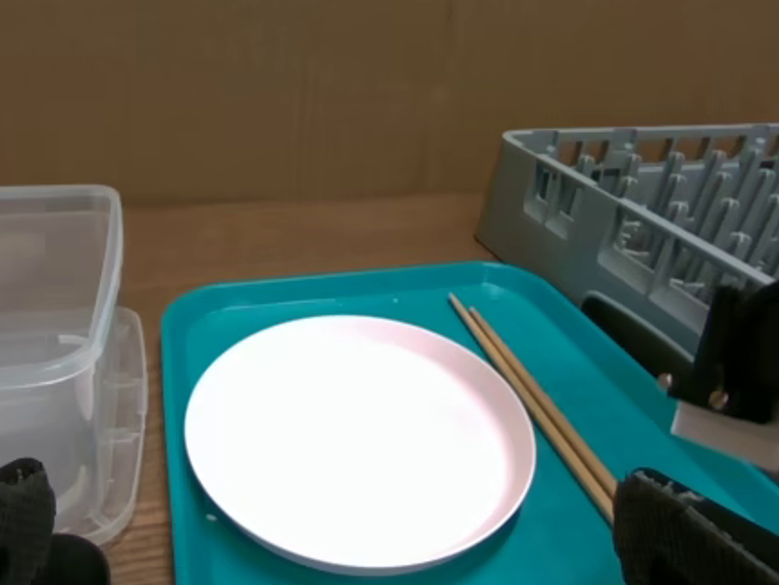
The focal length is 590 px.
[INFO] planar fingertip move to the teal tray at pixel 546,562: right 9.8 cm / down 16.4 cm
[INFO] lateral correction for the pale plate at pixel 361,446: right 1.4 cm
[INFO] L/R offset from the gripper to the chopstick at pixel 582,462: right 13.6 cm
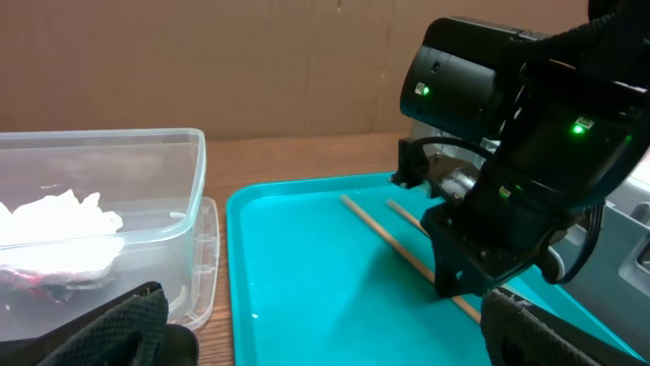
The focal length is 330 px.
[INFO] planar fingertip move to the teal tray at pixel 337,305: right 1.1 cm / down 15.7 cm
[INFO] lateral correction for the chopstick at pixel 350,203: right 3.3 cm
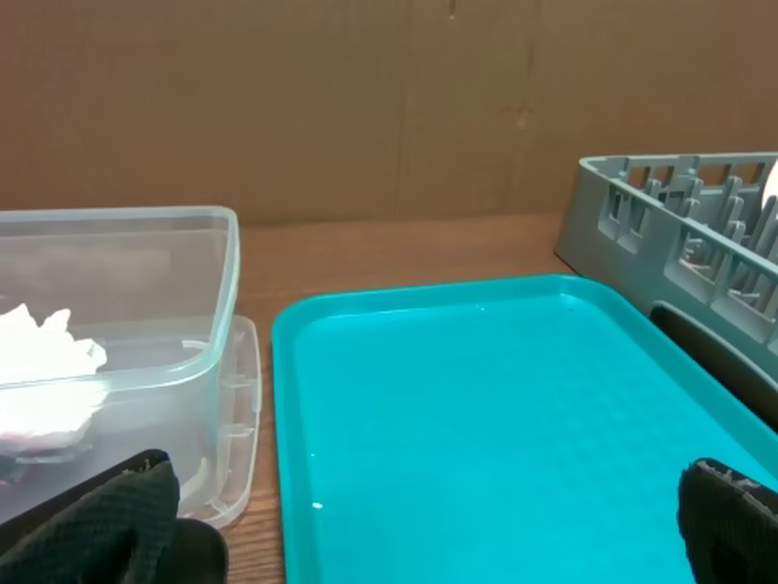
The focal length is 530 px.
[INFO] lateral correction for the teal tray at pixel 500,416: right 4.6 cm
